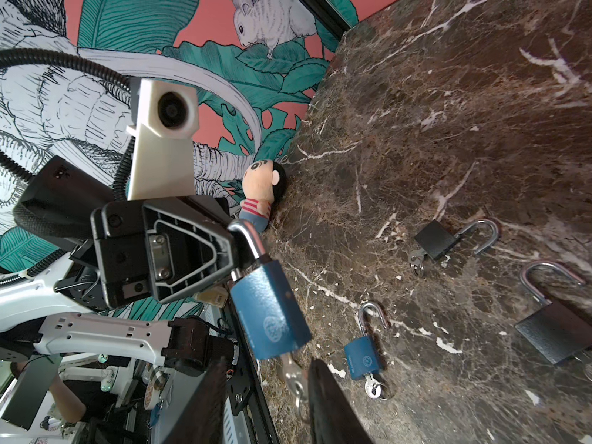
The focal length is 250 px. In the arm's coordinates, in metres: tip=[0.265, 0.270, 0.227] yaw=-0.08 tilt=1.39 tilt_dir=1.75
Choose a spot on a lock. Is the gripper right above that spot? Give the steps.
Lock: pixel (268, 310)
Going straight down, the gripper lands at: (494, 430)
Error right in the image ~ 0.006 m, after correcting for the viewing angle (in raw pixels, the point is left of the landing spot)
Error up in the image ~ 0.022 m
Image right, in the arm's axes = (cos(yaw), sin(yaw)) = (cos(-0.08), sin(-0.08)) = (0.997, -0.080)
Image up, in the arm's axes = (-sin(yaw), cos(yaw)) = (0.080, 0.997)
Move = error right * image right + error up * image up = 0.006 * (0.997, -0.080) + 0.022 * (0.080, 0.997) = (0.008, 0.021) m
New position = tip + move = (0.265, 0.270) + (0.008, 0.021) = (0.273, 0.291) m
Length of the move = sqrt(0.008**2 + 0.021**2) = 0.022 m
Lined up (within 0.02 m)? 0.022 >= 0.02, so no
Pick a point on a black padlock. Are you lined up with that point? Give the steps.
Black padlock: pixel (557, 332)
Going straight down, the gripper lands at: (494, 430)
Error right in the image ~ 0.069 m
Error up in the image ~ 0.042 m
Image right, in the arm's axes = (cos(yaw), sin(yaw)) = (cos(-0.08), sin(-0.08)) = (0.997, -0.080)
Image up, in the arm's axes = (-sin(yaw), cos(yaw)) = (0.080, 0.997)
Move = error right * image right + error up * image up = 0.069 * (0.997, -0.080) + 0.042 * (0.080, 0.997) = (0.072, 0.036) m
New position = tip + move = (0.265, 0.270) + (0.072, 0.036) = (0.337, 0.306) m
Length of the move = sqrt(0.072**2 + 0.036**2) = 0.080 m
Lined up (within 0.02 m)? 0.080 >= 0.02, so no
